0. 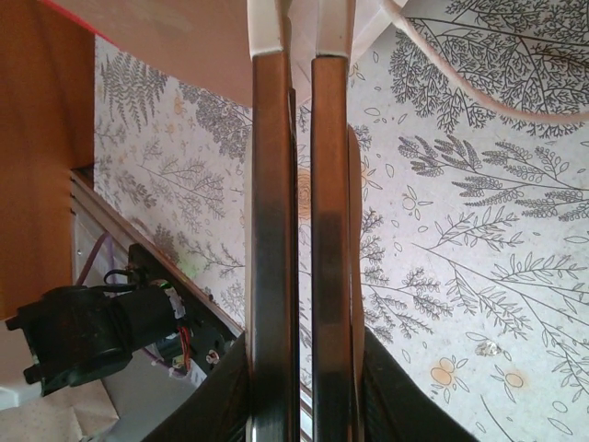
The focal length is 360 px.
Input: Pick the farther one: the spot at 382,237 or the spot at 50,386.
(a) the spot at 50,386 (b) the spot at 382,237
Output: a
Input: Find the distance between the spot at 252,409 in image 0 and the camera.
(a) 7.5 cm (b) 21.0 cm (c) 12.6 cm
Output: a
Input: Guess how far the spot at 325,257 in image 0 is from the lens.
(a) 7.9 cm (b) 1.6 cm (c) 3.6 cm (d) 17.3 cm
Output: a
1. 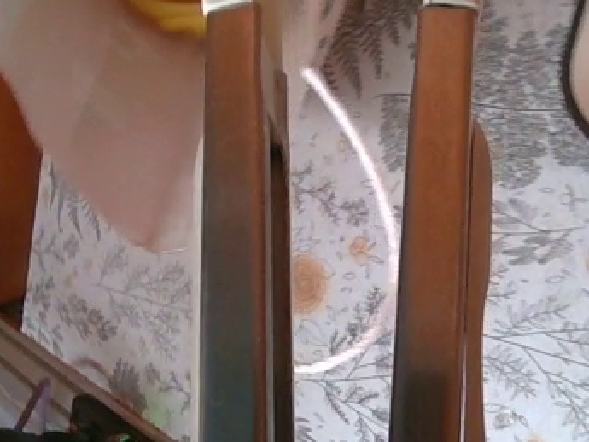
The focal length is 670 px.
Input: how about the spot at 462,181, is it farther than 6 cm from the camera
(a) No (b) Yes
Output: b
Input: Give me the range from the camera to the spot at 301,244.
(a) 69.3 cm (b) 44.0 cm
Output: b
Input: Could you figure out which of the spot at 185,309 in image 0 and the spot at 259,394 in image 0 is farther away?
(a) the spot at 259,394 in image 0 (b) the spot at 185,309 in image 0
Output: b
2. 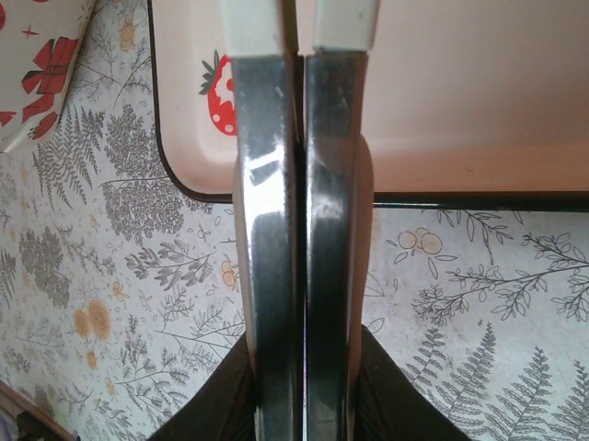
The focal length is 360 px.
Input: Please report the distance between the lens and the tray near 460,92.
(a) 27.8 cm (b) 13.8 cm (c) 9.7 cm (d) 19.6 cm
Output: b
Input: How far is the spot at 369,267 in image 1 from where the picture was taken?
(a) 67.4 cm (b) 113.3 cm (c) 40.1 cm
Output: c
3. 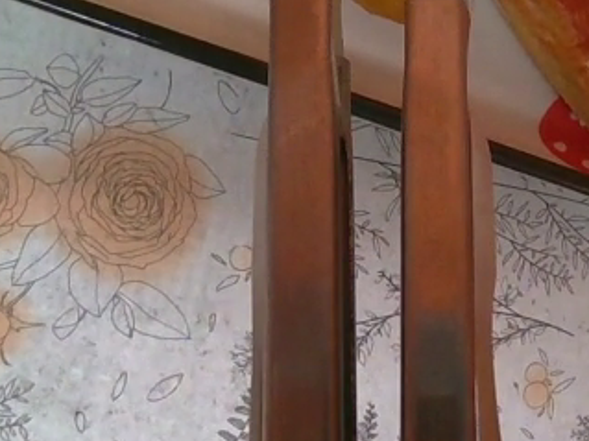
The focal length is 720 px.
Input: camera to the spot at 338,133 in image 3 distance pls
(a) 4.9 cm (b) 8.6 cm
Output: b
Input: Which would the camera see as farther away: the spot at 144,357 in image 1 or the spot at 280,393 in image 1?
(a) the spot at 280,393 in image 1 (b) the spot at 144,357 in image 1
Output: b
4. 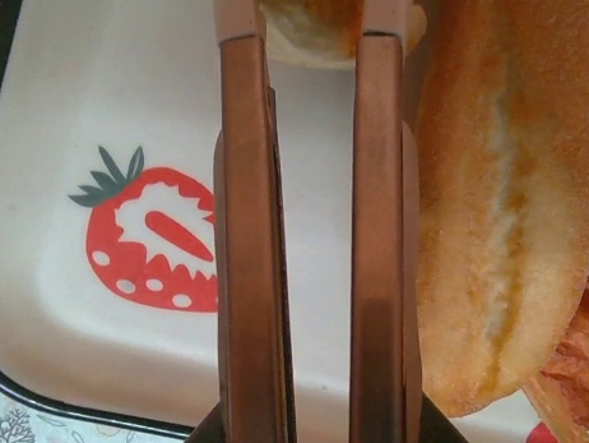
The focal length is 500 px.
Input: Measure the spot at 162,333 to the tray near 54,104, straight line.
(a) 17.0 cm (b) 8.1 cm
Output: b
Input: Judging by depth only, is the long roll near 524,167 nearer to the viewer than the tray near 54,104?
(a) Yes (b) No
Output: a
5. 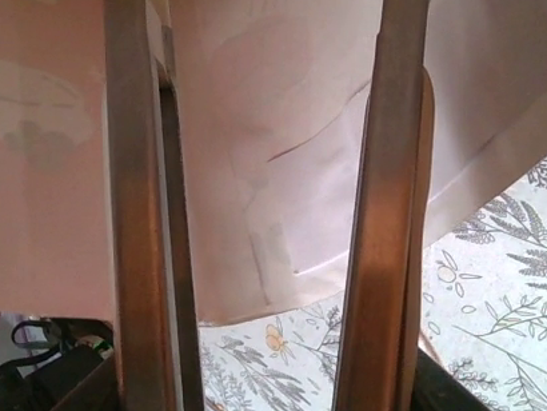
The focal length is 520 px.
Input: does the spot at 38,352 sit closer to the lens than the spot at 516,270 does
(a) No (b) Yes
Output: a
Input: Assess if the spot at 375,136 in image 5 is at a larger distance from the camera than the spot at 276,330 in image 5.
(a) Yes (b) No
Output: b
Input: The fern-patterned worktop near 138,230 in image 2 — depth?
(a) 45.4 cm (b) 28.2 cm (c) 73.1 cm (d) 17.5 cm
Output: b
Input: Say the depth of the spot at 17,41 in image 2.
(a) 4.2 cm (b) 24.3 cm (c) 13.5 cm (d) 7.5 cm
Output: b
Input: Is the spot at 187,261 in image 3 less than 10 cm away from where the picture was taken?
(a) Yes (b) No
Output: b
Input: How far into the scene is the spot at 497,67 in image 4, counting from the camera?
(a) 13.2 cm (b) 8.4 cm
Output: a
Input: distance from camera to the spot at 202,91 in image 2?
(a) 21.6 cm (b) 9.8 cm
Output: a
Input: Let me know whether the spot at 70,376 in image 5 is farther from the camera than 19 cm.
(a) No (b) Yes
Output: b
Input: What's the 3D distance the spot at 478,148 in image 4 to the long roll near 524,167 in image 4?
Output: 1.3 cm
